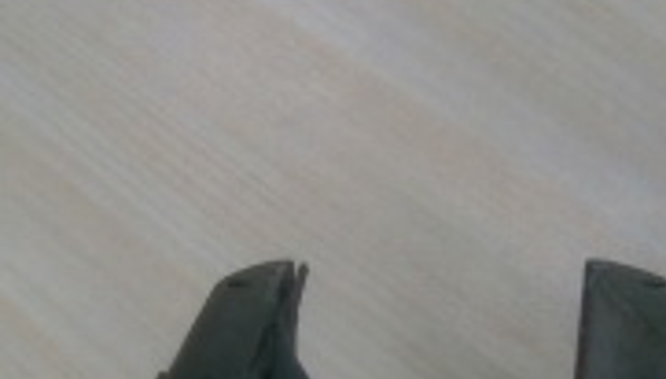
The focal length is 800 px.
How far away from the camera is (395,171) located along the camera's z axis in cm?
15.9

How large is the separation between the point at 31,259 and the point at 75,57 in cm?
4.6

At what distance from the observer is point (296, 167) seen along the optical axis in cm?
16.3

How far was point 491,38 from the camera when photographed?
0.540 feet

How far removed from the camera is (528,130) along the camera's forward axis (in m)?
0.156

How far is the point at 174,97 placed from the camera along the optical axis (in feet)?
0.569

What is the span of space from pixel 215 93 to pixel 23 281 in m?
0.055

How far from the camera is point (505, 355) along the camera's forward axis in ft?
0.467

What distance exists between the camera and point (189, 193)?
16.5 cm

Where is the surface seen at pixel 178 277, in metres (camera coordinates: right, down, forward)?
(-0.030, 0.018, 0.159)

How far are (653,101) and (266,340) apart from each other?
0.102m

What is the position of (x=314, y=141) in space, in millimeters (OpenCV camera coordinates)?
(-3, -9, 164)

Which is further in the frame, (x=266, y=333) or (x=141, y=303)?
(x=141, y=303)

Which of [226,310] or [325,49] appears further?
[325,49]

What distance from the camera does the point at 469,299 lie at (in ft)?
0.482

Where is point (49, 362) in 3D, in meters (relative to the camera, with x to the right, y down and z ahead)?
(-0.056, 0.034, 0.158)

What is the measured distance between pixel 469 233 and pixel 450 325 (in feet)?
0.059

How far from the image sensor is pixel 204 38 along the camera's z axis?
0.581ft

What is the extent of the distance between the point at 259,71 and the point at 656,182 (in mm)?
83

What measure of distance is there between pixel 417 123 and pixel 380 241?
0.083 ft
